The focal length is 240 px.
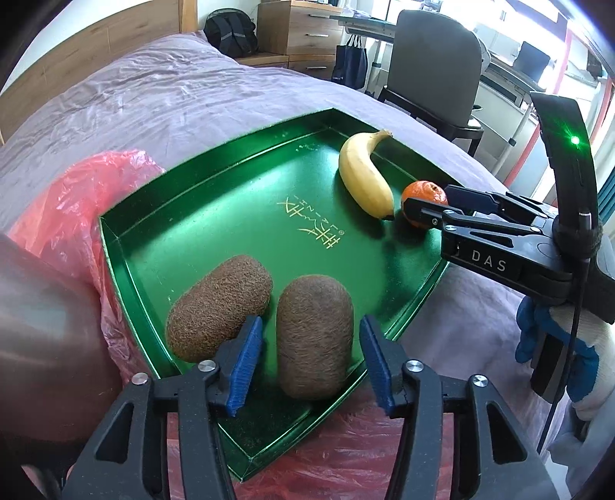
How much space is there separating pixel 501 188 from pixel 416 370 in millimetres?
351

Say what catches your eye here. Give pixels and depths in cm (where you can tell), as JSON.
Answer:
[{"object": "green tray", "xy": [199, 215], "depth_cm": 18.6}, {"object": "banana", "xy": [365, 180], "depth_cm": 18.7}, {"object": "blurred steel jug", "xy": [42, 346]}, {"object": "pink plastic sheet", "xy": [68, 200]}]

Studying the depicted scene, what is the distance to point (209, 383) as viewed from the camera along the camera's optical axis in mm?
69

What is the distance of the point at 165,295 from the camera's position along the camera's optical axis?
14.5cm

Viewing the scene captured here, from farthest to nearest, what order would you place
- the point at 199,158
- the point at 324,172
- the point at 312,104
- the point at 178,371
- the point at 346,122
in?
the point at 312,104, the point at 346,122, the point at 324,172, the point at 199,158, the point at 178,371

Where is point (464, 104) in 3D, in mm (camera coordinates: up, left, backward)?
(582, -588, -591)

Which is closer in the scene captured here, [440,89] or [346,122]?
[346,122]

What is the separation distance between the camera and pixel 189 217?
18.4cm

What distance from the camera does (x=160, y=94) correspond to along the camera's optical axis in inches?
14.40

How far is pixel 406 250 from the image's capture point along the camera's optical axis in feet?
0.599

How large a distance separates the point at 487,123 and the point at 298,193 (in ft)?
4.962

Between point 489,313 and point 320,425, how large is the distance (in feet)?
0.502

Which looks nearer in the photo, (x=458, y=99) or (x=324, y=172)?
(x=324, y=172)

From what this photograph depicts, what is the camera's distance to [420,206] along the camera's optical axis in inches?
6.38

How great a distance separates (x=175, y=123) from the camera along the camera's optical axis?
10.68 inches

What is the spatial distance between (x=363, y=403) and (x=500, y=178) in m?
1.601

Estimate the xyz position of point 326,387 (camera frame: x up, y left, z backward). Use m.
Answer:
(-0.058, -0.009, -0.096)

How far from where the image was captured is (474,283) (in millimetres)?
163
